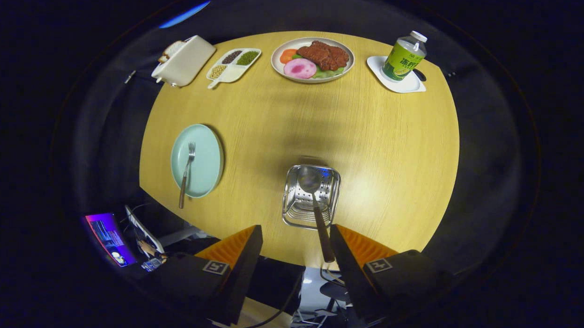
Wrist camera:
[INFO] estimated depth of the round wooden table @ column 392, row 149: 0.27 m
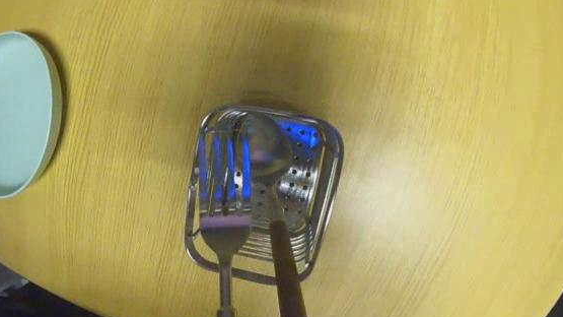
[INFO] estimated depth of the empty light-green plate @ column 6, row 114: 0.29 m
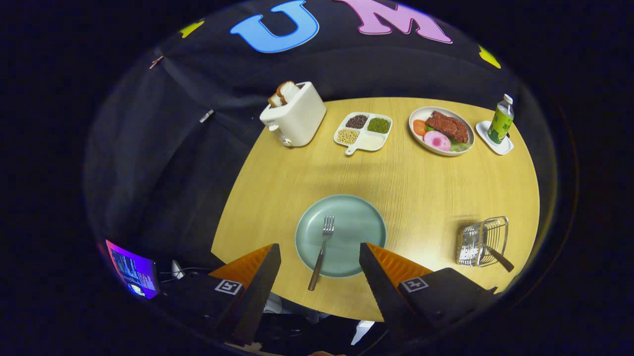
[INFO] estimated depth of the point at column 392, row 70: 0.41 m
